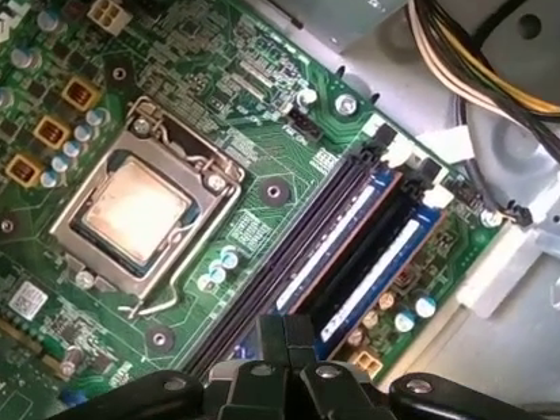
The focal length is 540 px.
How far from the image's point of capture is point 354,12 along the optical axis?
154 mm

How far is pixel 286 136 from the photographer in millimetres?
207

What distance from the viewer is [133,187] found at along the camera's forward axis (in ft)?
0.661

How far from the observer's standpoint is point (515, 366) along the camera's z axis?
0.807 feet

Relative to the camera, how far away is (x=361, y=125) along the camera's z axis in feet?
0.685

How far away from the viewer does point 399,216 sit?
19.6 cm

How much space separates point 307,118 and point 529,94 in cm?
9.3

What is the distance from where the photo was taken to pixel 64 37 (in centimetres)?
19.5

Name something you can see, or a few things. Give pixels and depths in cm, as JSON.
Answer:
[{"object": "processor socket", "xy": [144, 213], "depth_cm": 20.3}]

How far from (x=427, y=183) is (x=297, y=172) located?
4.8 cm

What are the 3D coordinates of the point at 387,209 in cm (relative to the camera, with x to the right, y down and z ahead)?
(3.8, -0.1, 19.8)

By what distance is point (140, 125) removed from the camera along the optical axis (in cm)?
20.1

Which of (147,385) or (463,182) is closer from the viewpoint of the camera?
(147,385)

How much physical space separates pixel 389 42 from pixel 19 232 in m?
0.166

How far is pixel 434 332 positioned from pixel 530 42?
0.410 ft

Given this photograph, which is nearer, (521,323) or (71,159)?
(71,159)

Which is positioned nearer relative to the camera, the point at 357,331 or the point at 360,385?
the point at 360,385

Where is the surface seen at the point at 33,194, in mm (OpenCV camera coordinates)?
(-97, -6, 204)
